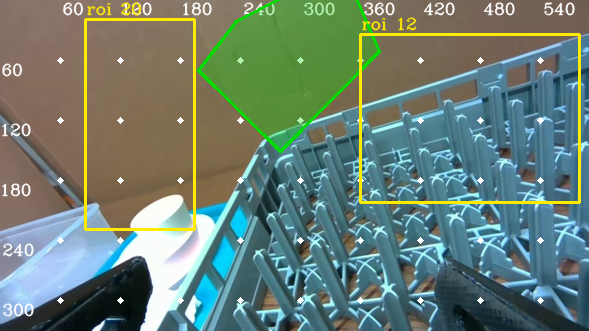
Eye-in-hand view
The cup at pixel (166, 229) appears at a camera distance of thirty-nine centimetres.
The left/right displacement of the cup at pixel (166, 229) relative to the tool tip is seventeen centimetres left.
